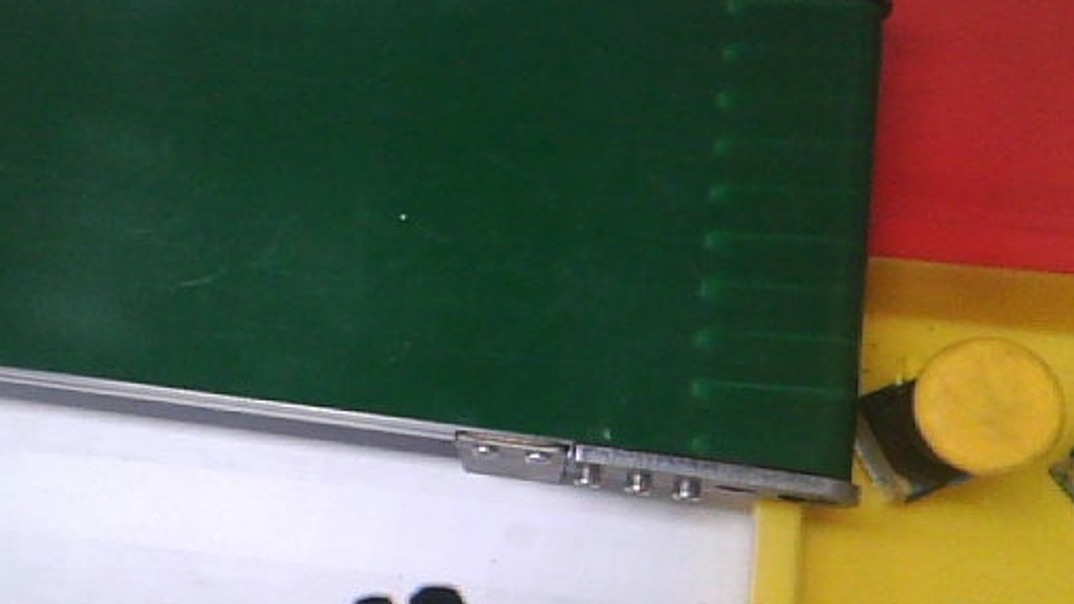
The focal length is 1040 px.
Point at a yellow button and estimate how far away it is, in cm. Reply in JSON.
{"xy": [986, 395], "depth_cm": 28.2}
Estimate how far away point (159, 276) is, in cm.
31.9
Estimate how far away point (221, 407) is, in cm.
31.3
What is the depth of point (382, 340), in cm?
30.9
